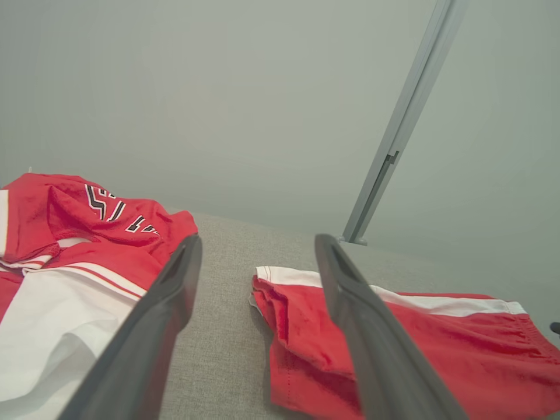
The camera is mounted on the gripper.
Operator: What's the distance to the spot at pixel (2, 181) from the camera position?
Robot: 68.6 cm
Operator: What's the distance to the spot at pixel (436, 351) from the camera position?
Robot: 26.3 cm
Operator: What's the distance to the spot at pixel (134, 247) from the camera position?
Robot: 29.8 cm
Operator: What's the distance to the spot at pixel (147, 349) from the camera position?
Robot: 6.1 cm
